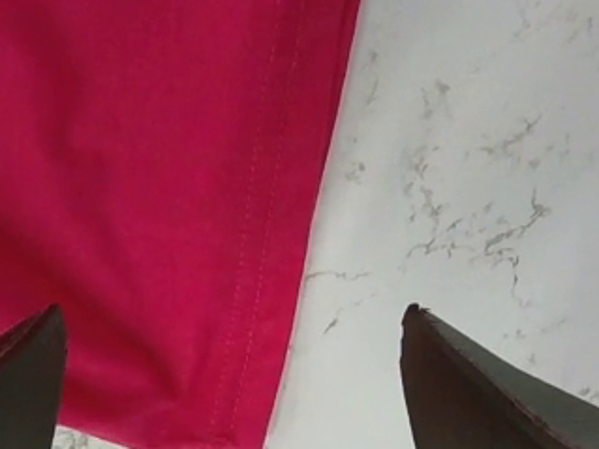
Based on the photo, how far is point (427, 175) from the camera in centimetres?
23.2

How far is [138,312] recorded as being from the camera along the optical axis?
0.761 feet

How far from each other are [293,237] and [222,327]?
0.127ft

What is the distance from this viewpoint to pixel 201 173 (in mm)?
218

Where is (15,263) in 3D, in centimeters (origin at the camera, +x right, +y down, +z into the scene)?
(-8.6, 1.2, 21.7)

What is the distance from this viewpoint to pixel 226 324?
0.785 ft

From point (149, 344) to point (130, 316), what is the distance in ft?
0.040

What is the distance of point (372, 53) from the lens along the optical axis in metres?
0.213

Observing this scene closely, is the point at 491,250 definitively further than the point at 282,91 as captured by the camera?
Yes

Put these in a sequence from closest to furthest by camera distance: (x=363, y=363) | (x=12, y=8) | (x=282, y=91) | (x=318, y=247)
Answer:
(x=12, y=8)
(x=282, y=91)
(x=318, y=247)
(x=363, y=363)

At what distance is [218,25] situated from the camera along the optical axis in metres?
0.201

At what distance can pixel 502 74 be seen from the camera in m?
0.223

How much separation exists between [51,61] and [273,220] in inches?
3.16

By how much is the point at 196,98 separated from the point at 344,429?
133 mm

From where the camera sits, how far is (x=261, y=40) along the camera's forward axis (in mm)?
205

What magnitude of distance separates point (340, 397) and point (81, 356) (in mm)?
91

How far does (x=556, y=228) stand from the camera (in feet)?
0.813

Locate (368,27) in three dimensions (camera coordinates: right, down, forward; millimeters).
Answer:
(19, -56, 210)

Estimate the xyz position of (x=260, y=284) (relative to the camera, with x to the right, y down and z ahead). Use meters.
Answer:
(-0.013, 0.019, 0.236)

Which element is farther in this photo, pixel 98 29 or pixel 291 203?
pixel 291 203

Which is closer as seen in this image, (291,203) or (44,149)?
(44,149)

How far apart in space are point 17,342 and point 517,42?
165 mm

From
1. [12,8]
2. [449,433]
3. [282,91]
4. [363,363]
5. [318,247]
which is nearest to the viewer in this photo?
[449,433]
